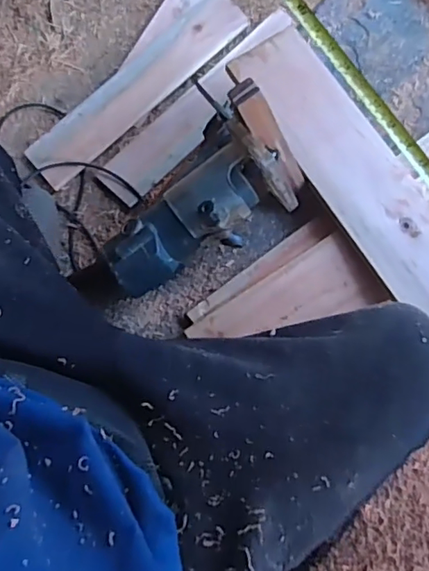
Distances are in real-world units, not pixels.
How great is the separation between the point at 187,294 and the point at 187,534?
0.25m

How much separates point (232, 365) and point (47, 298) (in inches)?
7.62

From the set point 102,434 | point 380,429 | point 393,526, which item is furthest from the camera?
point 393,526

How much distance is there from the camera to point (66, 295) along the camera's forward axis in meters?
0.55

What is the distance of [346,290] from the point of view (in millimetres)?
624

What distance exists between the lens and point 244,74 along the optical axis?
64.8cm

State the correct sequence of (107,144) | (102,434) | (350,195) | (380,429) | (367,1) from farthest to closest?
(107,144), (367,1), (350,195), (380,429), (102,434)

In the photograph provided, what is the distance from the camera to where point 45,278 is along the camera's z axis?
55.0cm

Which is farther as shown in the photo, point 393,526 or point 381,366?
point 393,526

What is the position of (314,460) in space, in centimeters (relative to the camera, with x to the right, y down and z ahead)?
(8.2, 14.3, 46.8)

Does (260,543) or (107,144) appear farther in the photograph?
(107,144)

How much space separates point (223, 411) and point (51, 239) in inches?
28.07

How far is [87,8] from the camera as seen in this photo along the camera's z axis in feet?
3.71

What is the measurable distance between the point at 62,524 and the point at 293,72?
53.9 centimetres

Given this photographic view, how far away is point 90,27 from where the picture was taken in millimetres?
1130

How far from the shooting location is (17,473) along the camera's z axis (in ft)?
1.21

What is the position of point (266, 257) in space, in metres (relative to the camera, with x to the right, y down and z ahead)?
(0.060, -0.033, 0.634)

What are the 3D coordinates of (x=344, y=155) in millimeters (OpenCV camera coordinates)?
(153, -154, 632)

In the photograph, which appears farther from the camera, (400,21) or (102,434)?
(400,21)

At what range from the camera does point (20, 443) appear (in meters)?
0.41

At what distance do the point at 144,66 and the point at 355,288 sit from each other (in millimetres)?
744

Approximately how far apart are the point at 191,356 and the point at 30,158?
29.24 inches

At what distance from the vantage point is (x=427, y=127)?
0.69m
